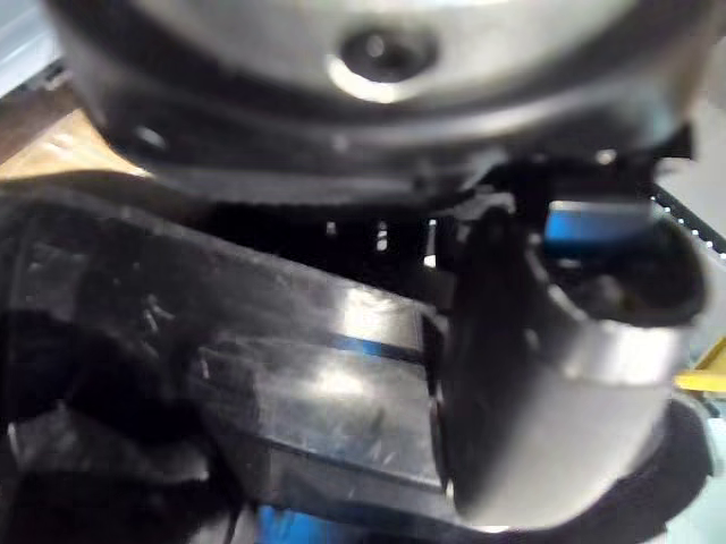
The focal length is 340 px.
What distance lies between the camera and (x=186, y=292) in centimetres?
8.8

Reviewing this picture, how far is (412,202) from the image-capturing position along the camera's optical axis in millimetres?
49

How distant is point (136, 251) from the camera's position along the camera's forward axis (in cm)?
8.4

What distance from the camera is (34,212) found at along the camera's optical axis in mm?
80

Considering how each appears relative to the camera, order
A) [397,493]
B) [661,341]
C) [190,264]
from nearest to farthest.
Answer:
1. [661,341]
2. [190,264]
3. [397,493]

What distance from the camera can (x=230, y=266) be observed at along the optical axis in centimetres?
8.5

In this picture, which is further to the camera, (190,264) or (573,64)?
(190,264)

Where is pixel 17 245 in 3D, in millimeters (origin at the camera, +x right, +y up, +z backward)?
(-90, 11, -83)

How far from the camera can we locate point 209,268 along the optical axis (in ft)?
0.28

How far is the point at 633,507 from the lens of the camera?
6.12 inches

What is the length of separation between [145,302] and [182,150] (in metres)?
0.06

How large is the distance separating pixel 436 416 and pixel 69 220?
9.6 centimetres

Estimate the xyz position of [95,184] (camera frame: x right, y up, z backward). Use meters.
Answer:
(-0.068, 0.025, -0.082)

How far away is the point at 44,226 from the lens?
81 mm

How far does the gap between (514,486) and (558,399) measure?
18 mm

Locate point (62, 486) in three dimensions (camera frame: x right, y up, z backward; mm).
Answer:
(-97, -61, -103)

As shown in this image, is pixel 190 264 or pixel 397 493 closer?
pixel 190 264

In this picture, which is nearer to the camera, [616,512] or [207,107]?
[207,107]

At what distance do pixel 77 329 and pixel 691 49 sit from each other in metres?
0.13

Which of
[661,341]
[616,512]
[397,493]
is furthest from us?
[616,512]

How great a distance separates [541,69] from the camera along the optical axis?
37 mm

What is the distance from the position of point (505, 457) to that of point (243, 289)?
70 mm
